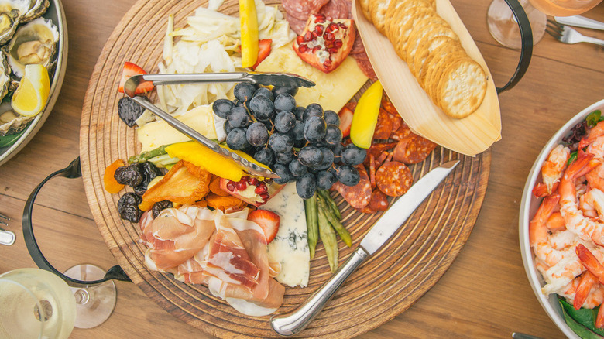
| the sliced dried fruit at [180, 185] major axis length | 6.5 centimeters |
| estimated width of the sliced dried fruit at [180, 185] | 3.6 centimeters |
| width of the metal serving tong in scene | 6.5 centimeters |
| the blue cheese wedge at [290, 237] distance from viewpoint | 42.3 centimeters |
